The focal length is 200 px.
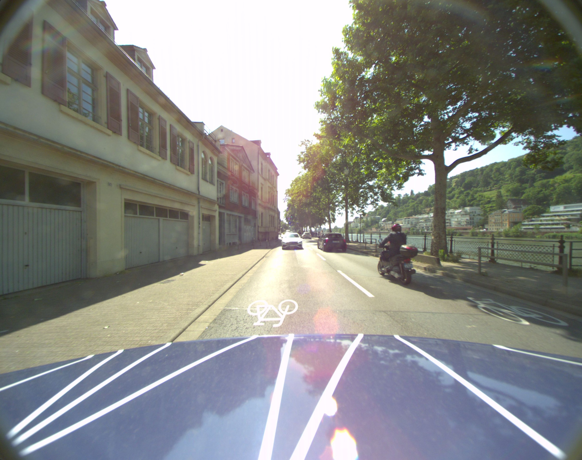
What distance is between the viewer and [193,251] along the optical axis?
1266cm

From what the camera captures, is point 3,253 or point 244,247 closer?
point 3,253

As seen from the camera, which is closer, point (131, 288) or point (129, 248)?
point (131, 288)

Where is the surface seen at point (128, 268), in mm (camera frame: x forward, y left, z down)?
(8267, 6622, 1443)

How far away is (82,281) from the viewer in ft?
21.3

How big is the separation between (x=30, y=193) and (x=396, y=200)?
24.4 m

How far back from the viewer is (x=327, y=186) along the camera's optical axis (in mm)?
22974

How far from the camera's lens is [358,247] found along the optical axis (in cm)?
1929

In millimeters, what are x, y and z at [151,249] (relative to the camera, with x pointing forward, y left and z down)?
(9547, 6550, 788)

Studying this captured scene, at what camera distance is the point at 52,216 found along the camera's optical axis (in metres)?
5.77

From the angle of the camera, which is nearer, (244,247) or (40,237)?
(40,237)

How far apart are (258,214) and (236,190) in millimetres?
7964

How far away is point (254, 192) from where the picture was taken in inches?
1125

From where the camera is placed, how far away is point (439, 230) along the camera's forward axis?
9770 millimetres

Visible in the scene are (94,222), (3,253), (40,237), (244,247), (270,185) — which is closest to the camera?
(3,253)

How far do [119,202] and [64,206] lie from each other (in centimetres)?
158

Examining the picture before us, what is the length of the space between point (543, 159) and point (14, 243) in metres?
20.1

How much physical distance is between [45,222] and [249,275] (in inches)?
236

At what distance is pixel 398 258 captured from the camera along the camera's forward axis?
5562 millimetres

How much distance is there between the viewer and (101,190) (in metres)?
6.81

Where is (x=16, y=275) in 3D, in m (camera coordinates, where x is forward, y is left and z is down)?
(5.02, 6.79, 1.05)

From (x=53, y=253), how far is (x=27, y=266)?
2.07 feet

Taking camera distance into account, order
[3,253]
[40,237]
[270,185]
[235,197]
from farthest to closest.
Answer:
[270,185] > [235,197] > [40,237] > [3,253]
